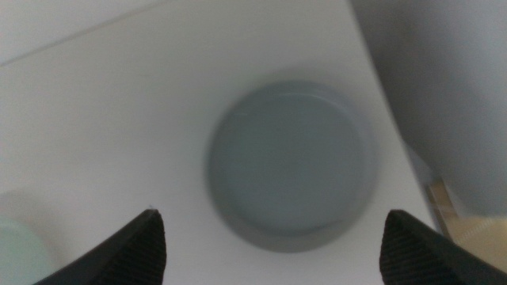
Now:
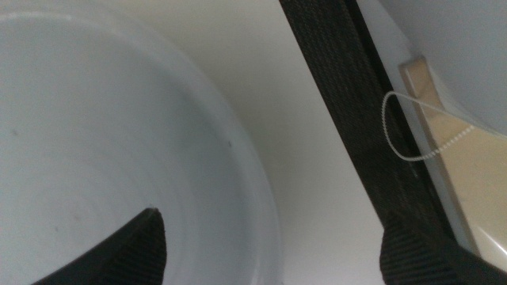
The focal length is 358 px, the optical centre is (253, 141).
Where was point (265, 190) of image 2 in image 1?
[354, 158]
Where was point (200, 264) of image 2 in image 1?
[324, 186]
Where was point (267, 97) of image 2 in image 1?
[361, 120]
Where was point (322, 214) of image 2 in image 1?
[377, 169]
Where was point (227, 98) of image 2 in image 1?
[345, 120]
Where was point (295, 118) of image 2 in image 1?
[370, 129]
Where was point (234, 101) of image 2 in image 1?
[348, 121]
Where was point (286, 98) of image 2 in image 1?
[367, 122]
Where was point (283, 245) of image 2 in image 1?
[359, 184]
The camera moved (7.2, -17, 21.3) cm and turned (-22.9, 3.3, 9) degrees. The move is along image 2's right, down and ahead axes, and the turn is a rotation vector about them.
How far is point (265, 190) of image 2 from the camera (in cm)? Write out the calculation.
Match in image 1: (354, 158)
Lens distortion: small
Corrected for the turn = (354, 158) rotated by (22.9, -3.3, -9) degrees = (328, -5)
Shift in y = -5 − 190 = -195 px
Pixels from centre = -5 − 141 = -146 px
Depth = (focal length × move down − pixels from centre × move ahead) / shift = (358 × (-17) − (-146) × 21.3) / (-195) = (-6086 − (-3109.8)) / (-195) = -2976.2 / (-195) = 15.3 cm
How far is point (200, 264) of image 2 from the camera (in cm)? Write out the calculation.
Match in image 1: (324, 186)
Lens distortion: small
Corrected for the turn = (324, 186) rotated by (22.9, -3.3, -9) degrees = (300, 30)
Shift in y = 30 − 264 = -234 px
Pixels from centre = 30 − 141 = -111 px
Depth = (focal length × move down − pixels from centre × move ahead) / shift = (358 × (-17) − (-111) × 21.3) / (-234) = (-6086 − (-2364.3)) / (-234) = -3721.7 / (-234) = 15.9 cm
